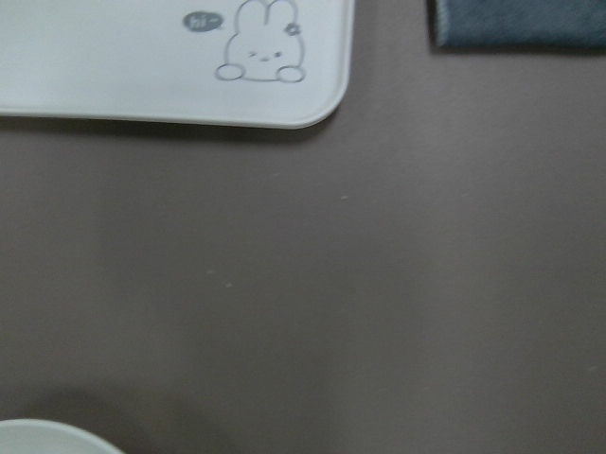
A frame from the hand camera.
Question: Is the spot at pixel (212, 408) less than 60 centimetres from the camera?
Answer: yes

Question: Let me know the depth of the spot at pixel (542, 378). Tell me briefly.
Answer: The estimated depth of the spot at pixel (542, 378) from the camera is 25.0 centimetres.

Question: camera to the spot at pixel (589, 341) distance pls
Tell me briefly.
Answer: The camera is separated from the spot at pixel (589, 341) by 25.2 centimetres.

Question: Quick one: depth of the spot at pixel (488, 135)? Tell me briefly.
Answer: Seen from the camera, the spot at pixel (488, 135) lies at a depth of 28.0 centimetres.

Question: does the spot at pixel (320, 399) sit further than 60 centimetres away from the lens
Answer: no

